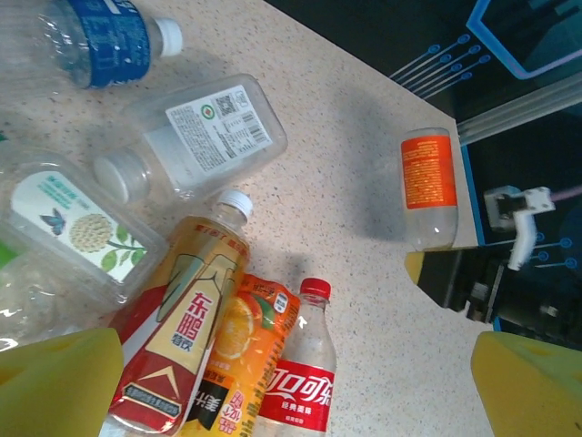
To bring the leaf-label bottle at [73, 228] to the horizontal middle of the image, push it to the right.
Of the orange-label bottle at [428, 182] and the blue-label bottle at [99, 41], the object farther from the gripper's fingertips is the orange-label bottle.
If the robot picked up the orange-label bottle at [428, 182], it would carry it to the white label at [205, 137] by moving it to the left in the frame.
